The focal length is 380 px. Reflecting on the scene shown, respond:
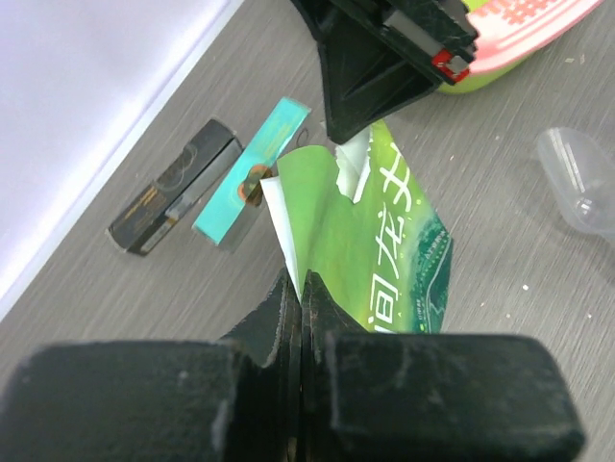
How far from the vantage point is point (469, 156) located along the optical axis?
435 millimetres

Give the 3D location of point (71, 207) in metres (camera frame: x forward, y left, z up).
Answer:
(0.523, 0.331, 0.036)

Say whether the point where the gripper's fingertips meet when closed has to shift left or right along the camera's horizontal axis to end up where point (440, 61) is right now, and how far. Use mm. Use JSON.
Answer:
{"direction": "right", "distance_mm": 62}

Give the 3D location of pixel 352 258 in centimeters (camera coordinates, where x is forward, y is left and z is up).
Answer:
(20.5, -2.4, -1.4)

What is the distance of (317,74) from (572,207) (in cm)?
34.2

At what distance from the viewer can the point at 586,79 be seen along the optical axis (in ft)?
1.432

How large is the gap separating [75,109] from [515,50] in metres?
0.510

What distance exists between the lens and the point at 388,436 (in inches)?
1.15

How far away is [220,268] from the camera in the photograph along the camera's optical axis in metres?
0.451

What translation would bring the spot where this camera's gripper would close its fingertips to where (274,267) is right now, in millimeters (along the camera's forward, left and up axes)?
(291, 36, -21)

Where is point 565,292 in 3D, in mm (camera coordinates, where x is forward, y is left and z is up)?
(379, -261, -60)

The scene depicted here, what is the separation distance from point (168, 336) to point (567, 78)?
0.559m

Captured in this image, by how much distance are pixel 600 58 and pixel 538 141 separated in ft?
0.446

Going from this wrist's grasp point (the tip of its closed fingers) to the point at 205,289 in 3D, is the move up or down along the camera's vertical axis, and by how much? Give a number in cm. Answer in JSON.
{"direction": "down", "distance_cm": 4.8}

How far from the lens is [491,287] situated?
393mm

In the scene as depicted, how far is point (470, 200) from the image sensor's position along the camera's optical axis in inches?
16.58

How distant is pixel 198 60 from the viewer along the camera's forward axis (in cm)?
54.6

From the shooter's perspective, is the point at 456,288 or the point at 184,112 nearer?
the point at 456,288

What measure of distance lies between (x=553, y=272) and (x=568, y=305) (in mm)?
35

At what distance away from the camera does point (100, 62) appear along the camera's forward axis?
1.538 feet

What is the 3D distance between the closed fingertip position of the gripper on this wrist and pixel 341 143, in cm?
12.0

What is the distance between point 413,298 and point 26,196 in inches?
19.30

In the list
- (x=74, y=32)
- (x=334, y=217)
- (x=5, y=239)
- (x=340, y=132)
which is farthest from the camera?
(x=5, y=239)

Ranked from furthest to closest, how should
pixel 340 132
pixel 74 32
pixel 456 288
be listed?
pixel 74 32, pixel 456 288, pixel 340 132

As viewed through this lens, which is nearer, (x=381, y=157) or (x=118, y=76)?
(x=381, y=157)

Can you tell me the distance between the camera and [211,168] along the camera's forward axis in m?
0.454

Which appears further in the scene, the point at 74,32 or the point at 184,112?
the point at 184,112
